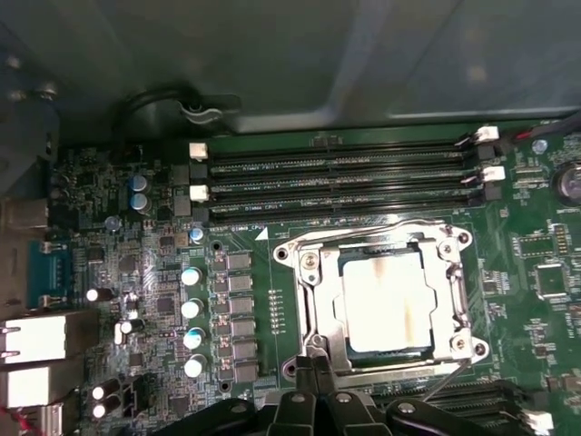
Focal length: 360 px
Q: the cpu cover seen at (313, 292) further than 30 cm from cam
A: No
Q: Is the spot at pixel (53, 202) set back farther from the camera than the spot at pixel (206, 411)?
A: Yes
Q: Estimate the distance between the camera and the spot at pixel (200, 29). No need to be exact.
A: 11 cm
